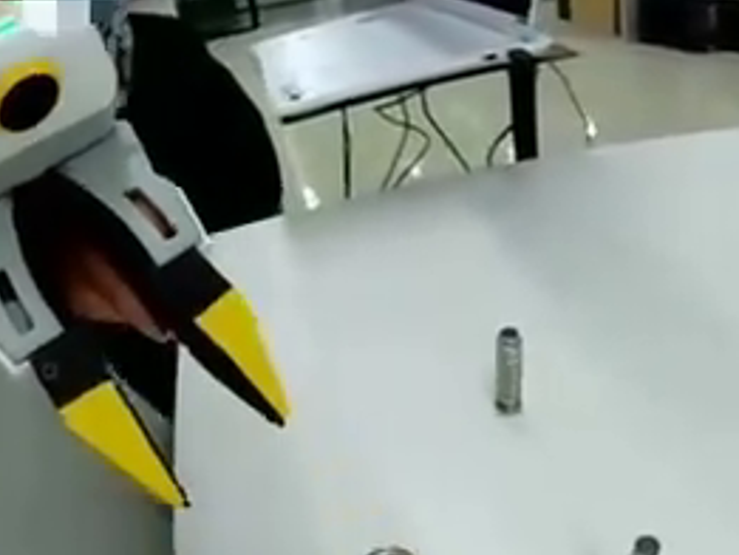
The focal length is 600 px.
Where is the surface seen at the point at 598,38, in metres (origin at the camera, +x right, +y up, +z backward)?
(1.985, 2.140, -4.709)

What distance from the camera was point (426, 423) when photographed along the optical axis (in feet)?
1.15

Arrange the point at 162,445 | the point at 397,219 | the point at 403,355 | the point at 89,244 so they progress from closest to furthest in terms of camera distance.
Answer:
the point at 89,244
the point at 162,445
the point at 403,355
the point at 397,219

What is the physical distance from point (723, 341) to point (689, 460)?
116 millimetres

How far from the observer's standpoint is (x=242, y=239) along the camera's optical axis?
0.60 m

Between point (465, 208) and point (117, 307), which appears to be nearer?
point (117, 307)

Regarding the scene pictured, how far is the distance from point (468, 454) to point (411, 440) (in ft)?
0.12

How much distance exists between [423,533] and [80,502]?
188mm

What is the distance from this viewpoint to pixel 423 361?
0.40 metres

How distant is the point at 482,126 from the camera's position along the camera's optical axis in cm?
302.6

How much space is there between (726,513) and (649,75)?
411.8cm

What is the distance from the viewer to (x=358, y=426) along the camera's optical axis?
357mm

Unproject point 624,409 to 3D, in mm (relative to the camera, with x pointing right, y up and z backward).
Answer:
(154, -77, -332)

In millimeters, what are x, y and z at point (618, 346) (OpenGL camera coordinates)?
(169, -45, -379)

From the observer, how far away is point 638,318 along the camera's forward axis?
0.40 m

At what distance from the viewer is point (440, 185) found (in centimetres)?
63.4

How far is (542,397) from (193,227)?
0.24 metres

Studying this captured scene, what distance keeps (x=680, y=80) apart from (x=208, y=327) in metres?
4.21

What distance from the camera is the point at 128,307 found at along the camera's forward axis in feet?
0.73

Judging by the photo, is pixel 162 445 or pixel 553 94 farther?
pixel 553 94

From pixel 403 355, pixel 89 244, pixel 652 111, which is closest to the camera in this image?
pixel 89 244

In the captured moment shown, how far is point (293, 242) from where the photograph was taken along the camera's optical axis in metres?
0.57
